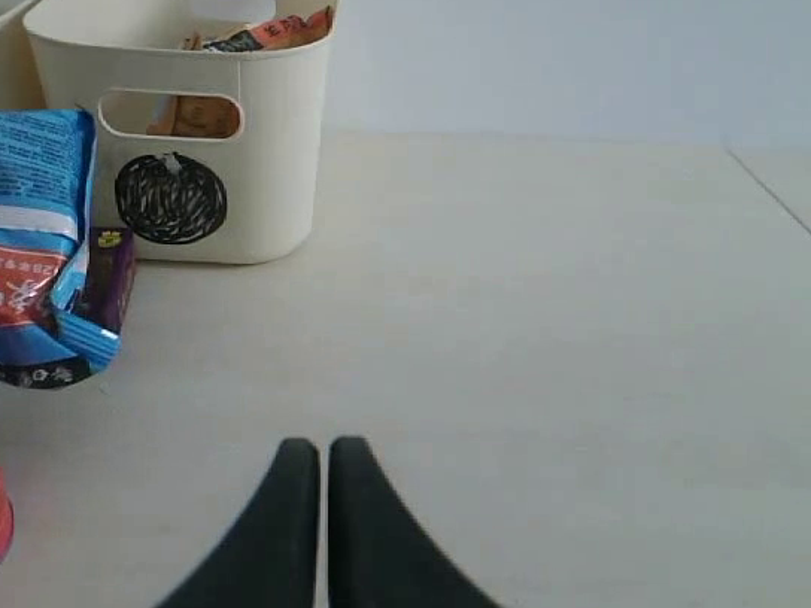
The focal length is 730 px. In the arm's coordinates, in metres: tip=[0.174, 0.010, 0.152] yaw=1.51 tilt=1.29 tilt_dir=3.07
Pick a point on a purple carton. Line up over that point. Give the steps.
Purple carton: at (111, 277)
Spot straight below the gripper: below the picture
Gap right in the picture ≈ -0.116 m
Gap up in the picture ≈ 0.258 m
Picture right, in the arm's axes = (cos(yaw), sin(yaw)) = (cos(1.51), sin(1.51)) = (0.061, 0.998)
Picture up, in the arm's axes = (-sin(yaw), cos(yaw)) = (-0.998, 0.061)
Move = gap right × picture right + gap up × picture up = -0.116 × (0.061, 0.998) + 0.258 × (-0.998, 0.061) = (-0.265, -0.100) m
Target = tip + move = (0.174, 0.010) + (-0.265, -0.100) = (-0.091, -0.090) m
Length of the move = √((-0.265)² + (-0.100)²) = 0.283 m
Lined up already (within 0.02 m)? 0.283 ≥ 0.02, so no
